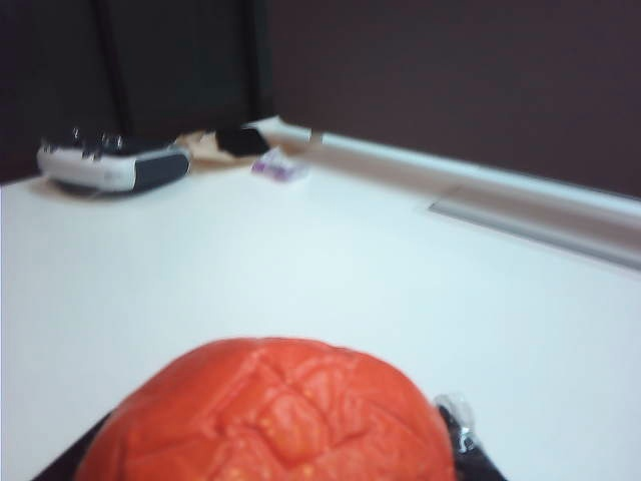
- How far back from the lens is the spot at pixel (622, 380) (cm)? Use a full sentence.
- The distance from the camera to the spot at pixel (622, 380) is 31.1cm.
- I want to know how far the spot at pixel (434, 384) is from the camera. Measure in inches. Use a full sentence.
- The spot at pixel (434, 384) appears at a camera distance of 12.3in.
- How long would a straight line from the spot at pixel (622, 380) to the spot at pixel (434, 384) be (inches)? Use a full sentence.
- A straight line from the spot at pixel (622, 380) to the spot at pixel (434, 384) would be 5.0in long.
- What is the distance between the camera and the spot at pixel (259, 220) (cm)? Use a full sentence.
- In this image, the depth of the spot at pixel (259, 220) is roughly 54.1cm.
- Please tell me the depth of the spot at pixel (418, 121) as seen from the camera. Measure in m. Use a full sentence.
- The z-distance from the camera to the spot at pixel (418, 121) is 0.589m.
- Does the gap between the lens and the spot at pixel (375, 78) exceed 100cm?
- no
